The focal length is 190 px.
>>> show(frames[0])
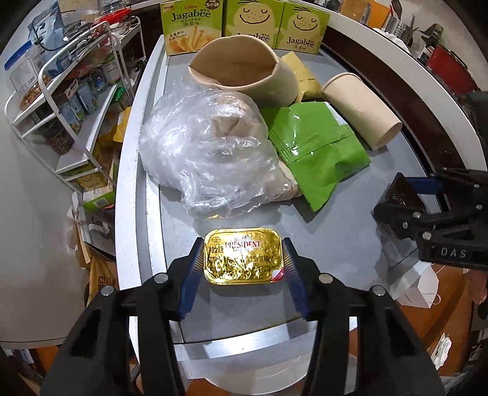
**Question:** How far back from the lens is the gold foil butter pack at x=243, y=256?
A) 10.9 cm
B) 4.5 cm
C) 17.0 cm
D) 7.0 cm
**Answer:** A

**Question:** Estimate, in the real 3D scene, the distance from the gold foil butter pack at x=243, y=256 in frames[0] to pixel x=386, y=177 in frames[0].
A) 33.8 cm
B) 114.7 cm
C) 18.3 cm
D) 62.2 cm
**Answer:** C

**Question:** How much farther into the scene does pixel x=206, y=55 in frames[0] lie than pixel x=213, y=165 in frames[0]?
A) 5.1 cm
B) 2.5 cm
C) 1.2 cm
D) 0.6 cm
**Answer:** B

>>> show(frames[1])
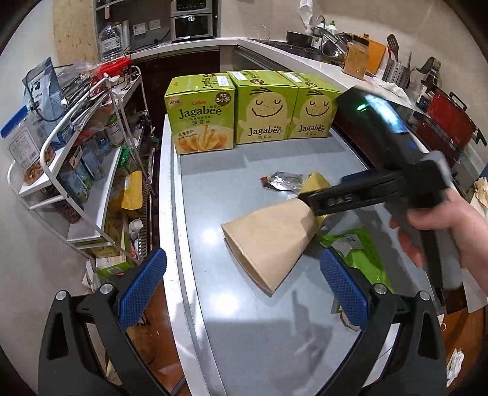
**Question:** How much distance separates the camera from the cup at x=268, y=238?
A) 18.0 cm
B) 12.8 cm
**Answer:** A

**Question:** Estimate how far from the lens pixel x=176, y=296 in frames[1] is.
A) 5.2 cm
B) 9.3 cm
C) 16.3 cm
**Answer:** C

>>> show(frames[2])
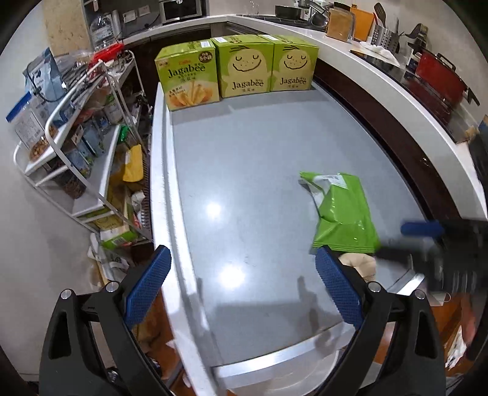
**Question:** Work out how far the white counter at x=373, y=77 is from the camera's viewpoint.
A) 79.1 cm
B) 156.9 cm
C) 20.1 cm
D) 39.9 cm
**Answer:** C

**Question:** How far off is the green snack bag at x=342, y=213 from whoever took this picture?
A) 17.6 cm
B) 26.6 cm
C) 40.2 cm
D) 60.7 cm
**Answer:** A

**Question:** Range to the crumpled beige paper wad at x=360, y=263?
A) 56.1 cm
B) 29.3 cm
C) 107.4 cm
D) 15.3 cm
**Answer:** D

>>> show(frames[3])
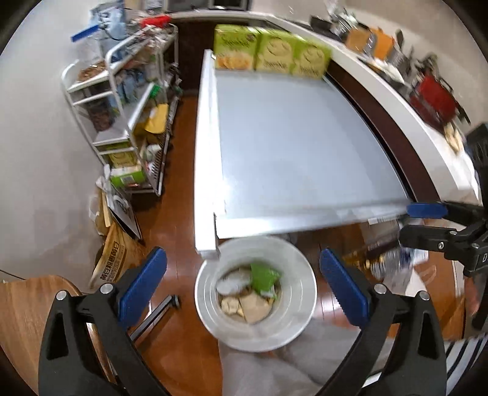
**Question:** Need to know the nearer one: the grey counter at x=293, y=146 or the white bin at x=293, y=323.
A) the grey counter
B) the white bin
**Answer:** A

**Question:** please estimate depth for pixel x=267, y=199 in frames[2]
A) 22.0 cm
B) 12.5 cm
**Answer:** A

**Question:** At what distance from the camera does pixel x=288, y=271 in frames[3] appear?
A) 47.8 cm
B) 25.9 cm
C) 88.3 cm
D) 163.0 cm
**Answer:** A

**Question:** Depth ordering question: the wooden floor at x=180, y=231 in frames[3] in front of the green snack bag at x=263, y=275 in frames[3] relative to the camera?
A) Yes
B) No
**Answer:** B

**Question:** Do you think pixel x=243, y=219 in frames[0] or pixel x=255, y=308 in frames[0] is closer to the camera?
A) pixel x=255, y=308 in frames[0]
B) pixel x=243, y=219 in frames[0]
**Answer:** A

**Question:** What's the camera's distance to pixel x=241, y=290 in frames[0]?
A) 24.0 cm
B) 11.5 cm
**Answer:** B

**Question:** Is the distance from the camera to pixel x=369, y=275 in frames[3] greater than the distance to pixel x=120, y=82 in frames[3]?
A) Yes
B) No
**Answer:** A

